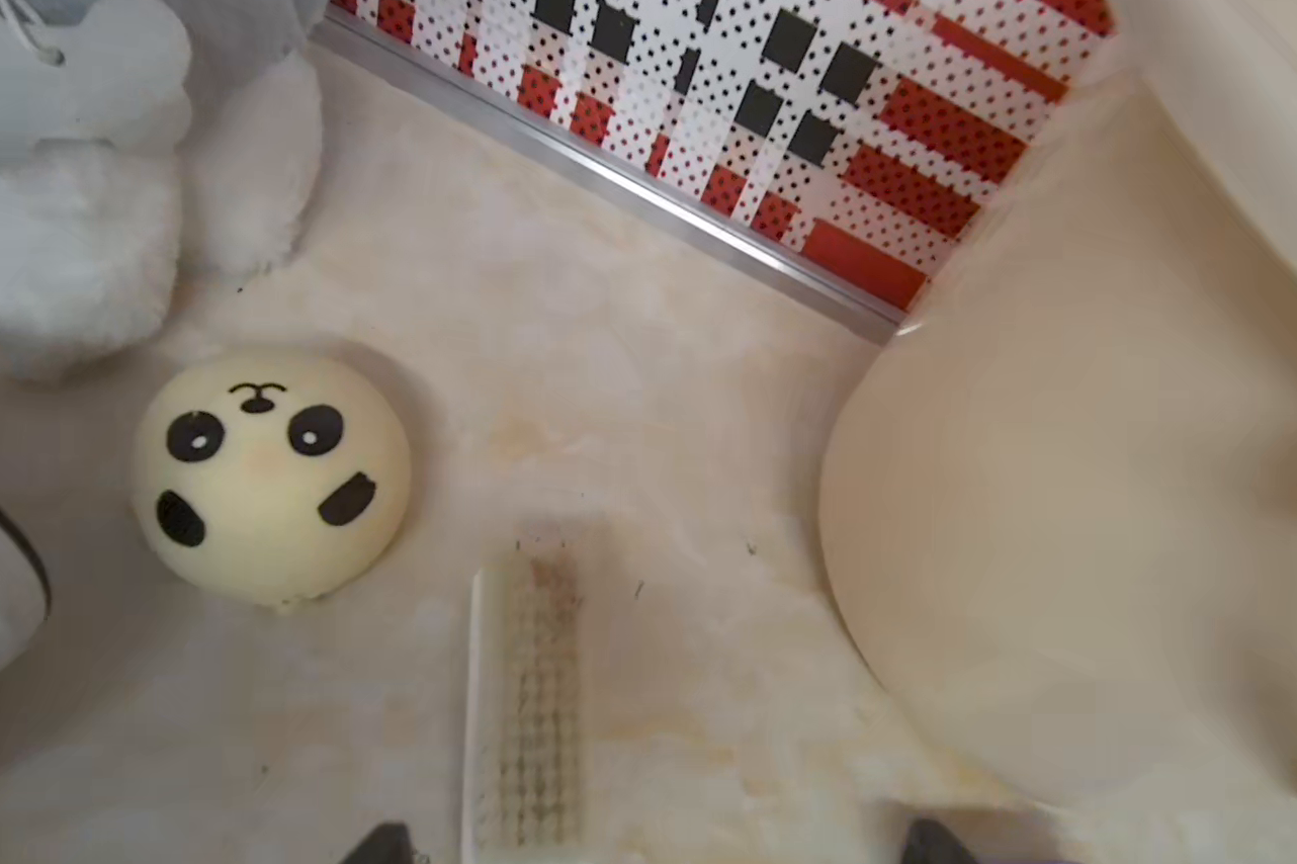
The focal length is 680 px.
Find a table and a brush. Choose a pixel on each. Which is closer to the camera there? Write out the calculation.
Table: at (616, 345), depth ≈ 28.3 cm
Brush: at (527, 767), depth ≈ 19.4 cm
Compare the depths: 19.4 < 28.3
Closer: brush
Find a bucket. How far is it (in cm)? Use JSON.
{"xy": [1089, 502], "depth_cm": 14.3}
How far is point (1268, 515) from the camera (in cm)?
11.2
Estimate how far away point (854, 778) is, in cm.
22.5
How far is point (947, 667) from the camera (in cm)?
20.6
